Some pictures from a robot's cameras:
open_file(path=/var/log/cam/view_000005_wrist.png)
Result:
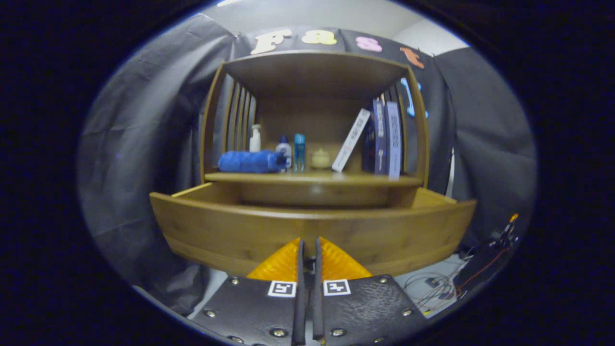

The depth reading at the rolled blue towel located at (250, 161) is 14.9 inches.
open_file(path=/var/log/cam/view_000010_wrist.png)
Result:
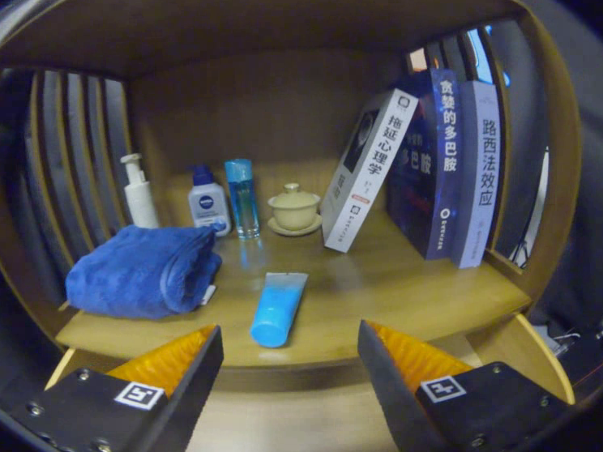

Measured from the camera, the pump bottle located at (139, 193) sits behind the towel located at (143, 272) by 5.9 inches.
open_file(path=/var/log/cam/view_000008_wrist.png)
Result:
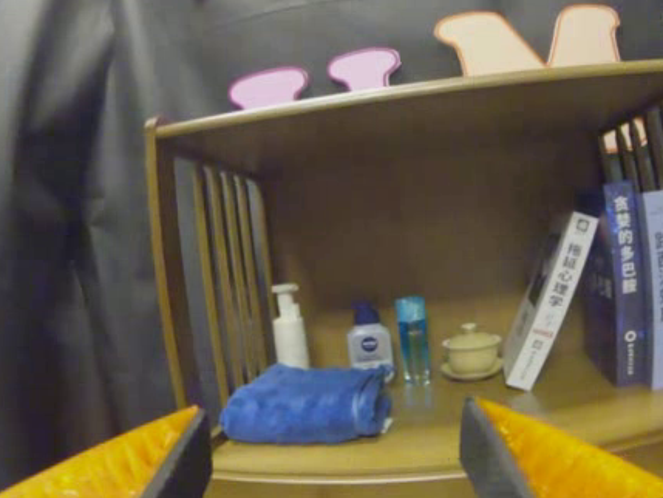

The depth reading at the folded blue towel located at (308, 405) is 20.0 inches.
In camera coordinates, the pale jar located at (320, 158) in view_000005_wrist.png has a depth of 22.7 inches.
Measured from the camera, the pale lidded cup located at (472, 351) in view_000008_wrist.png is 26.0 inches away.
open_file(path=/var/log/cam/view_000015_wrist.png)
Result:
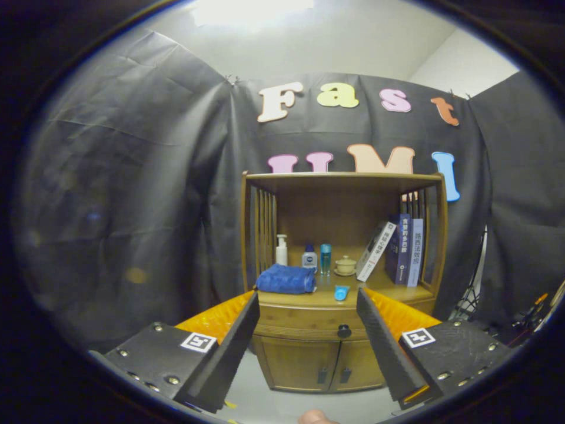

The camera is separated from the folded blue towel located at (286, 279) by 21.3 inches.
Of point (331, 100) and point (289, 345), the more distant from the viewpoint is point (331, 100).
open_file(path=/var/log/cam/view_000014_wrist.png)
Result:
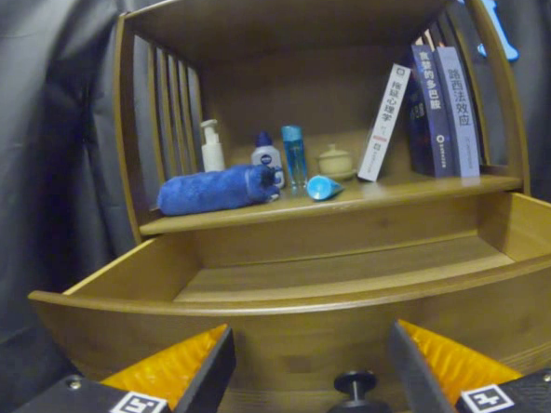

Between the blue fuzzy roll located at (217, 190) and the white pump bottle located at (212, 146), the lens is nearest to the blue fuzzy roll.
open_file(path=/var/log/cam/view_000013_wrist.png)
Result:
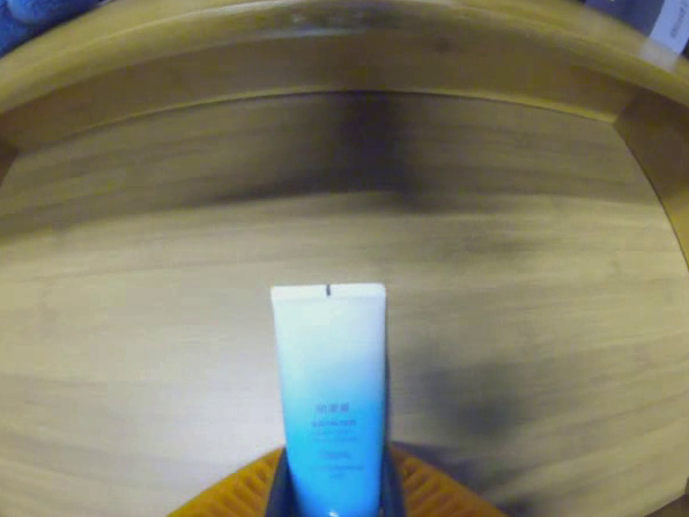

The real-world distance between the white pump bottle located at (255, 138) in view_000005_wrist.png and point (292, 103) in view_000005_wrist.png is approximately 10.2 inches.
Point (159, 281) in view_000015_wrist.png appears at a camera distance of 22.1 inches.
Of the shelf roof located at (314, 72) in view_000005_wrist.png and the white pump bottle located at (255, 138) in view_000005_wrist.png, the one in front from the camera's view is the shelf roof.
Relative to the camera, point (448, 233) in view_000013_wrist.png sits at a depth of 6.8 inches.
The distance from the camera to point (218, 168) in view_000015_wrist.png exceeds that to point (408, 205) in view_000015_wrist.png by 12.0 inches.
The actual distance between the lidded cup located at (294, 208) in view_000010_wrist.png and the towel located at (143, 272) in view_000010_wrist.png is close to 9.7 inches.
